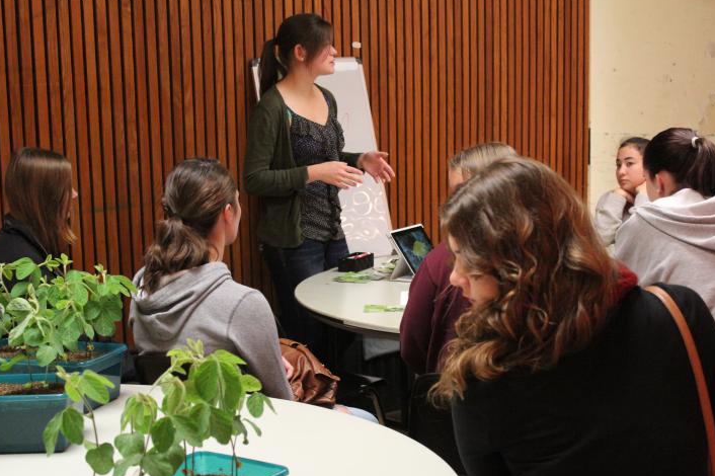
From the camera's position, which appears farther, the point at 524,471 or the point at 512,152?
the point at 512,152

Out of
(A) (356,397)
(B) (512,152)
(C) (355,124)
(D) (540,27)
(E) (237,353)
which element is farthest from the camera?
(D) (540,27)

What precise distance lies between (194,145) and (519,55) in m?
2.74

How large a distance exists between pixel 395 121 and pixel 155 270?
363 centimetres

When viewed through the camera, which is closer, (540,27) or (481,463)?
(481,463)

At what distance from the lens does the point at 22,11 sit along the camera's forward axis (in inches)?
174

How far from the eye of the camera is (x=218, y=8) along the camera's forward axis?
16.7 feet

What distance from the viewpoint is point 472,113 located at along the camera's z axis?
634 cm

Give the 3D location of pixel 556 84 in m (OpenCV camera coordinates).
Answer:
(1.54, -1.19, 6.77)

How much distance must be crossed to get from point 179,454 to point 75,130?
3.75 metres

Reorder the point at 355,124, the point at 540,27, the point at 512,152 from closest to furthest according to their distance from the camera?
1. the point at 512,152
2. the point at 355,124
3. the point at 540,27

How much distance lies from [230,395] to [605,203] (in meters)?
4.32

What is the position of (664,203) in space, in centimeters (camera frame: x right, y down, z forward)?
(101, -12, 289)

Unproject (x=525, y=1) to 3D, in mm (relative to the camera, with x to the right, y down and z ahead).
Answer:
(1249, -1763, 6534)

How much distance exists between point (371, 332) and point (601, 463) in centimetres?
166

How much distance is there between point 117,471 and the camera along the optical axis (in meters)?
1.16

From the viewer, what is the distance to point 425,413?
2.69m

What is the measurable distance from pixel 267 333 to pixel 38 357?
706 mm

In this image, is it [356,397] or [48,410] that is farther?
[356,397]

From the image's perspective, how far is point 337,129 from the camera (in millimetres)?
4900

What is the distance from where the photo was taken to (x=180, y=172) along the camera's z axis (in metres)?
2.65

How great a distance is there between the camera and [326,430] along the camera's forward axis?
6.29 ft

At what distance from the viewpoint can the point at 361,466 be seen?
1685 mm
